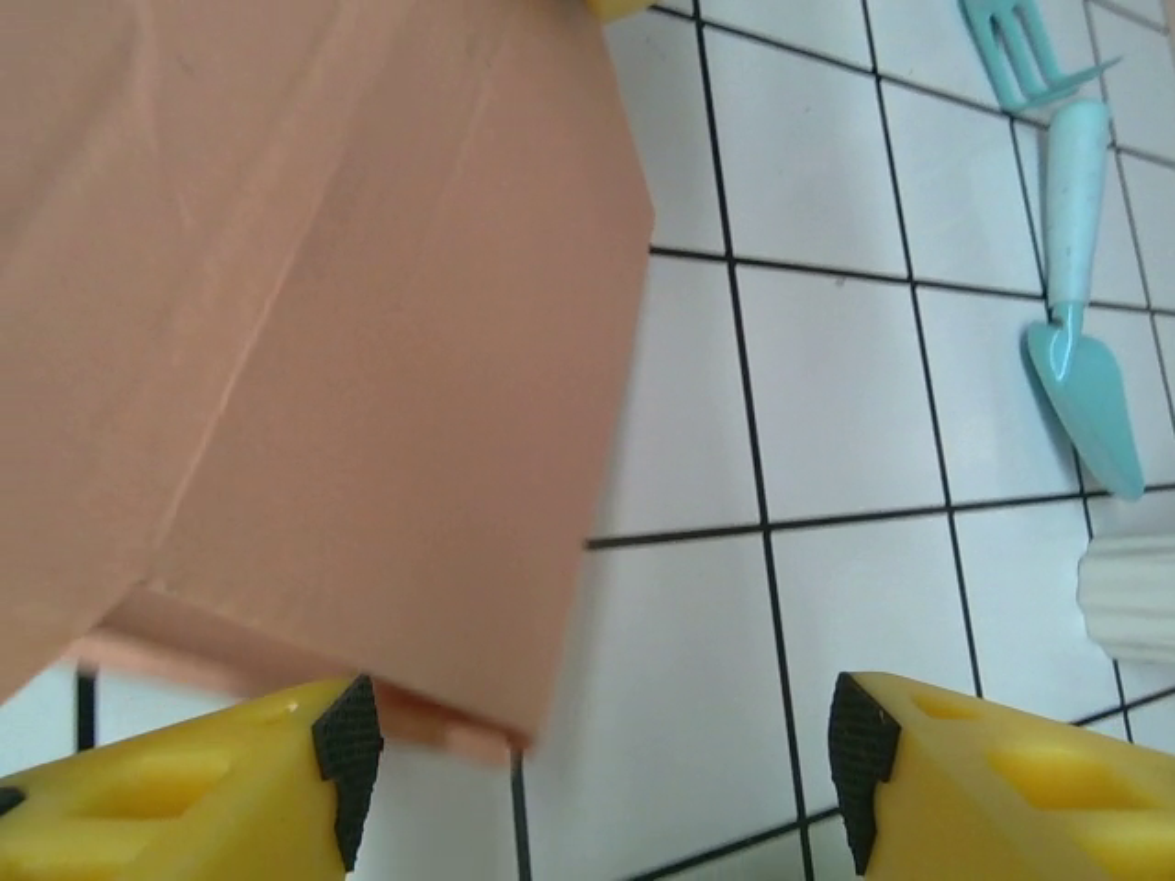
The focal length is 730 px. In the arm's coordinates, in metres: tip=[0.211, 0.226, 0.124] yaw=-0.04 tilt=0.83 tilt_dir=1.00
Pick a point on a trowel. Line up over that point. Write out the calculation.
Trowel: pixel (1084, 377)
Where the gripper would land: (391, 666)
Error right in the image ≈ 0.324 m
Error up in the image ≈ 0.122 m
Image right, in the arm's axes = (cos(yaw), sin(yaw)) = (cos(-0.04), sin(-0.04)) = (0.999, -0.040)
Image up, in the arm's axes = (-sin(yaw), cos(yaw)) = (0.040, 0.999)
Move = error right · image right + error up · image up = 0.324 · (0.999, -0.040) + 0.122 · (0.040, 0.999) = (0.329, 0.109) m
Target = tip + move = (0.211, 0.226) + (0.329, 0.109) = (0.540, 0.335) m
Distance to move = √(0.329² + 0.109²) = 0.347 m
Lined up before the move (within 0.02 m)? 0.347 ≥ 0.02, so no
